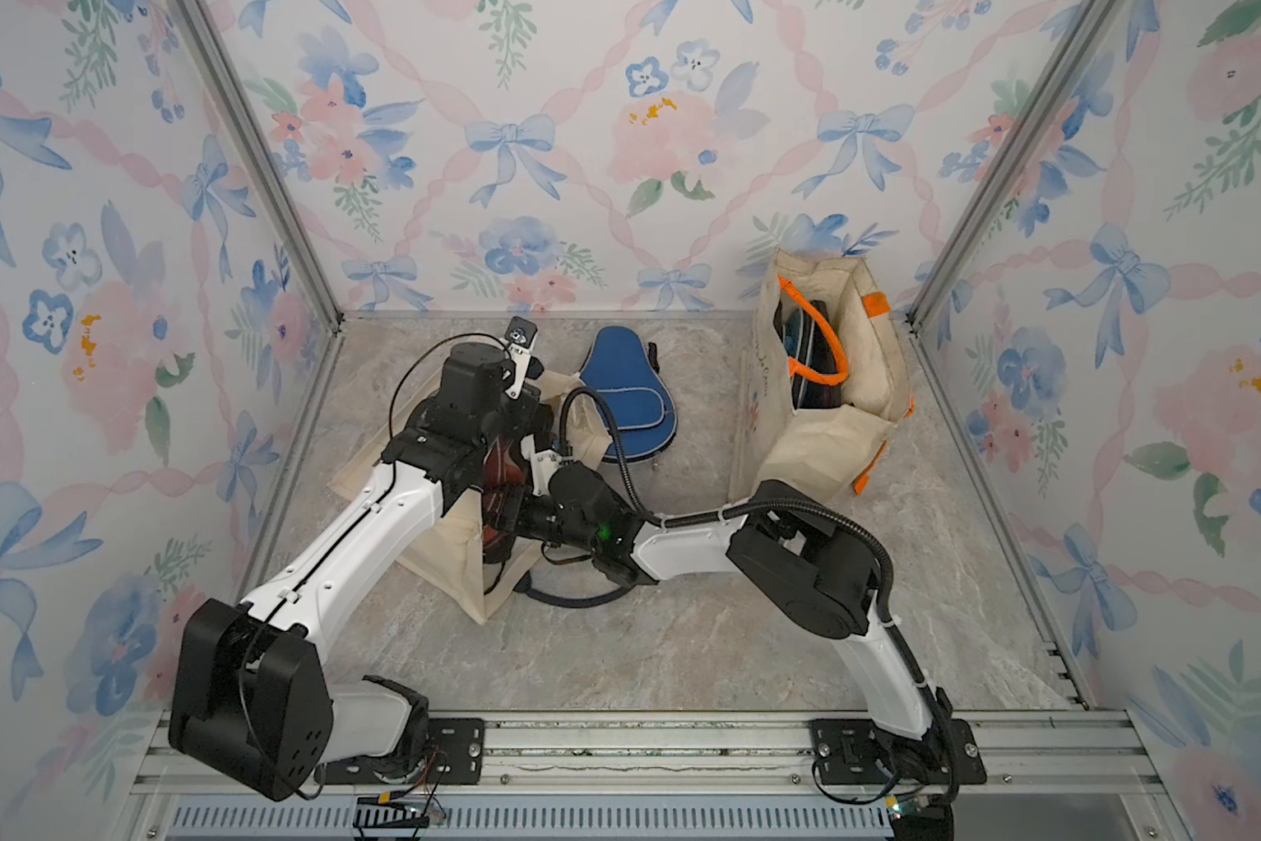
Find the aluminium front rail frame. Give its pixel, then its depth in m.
(516, 758), 0.765 m
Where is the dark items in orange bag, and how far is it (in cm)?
(806, 343), 93.2 cm
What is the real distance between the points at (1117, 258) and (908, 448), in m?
0.392
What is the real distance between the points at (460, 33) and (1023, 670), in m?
1.160
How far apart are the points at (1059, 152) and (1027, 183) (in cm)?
7.4
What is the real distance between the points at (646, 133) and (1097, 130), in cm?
62.0
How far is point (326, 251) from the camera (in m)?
1.139
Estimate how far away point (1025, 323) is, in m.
0.983
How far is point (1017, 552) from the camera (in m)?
0.977
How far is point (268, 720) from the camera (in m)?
0.400
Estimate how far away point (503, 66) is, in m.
0.898
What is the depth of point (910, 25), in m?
0.854
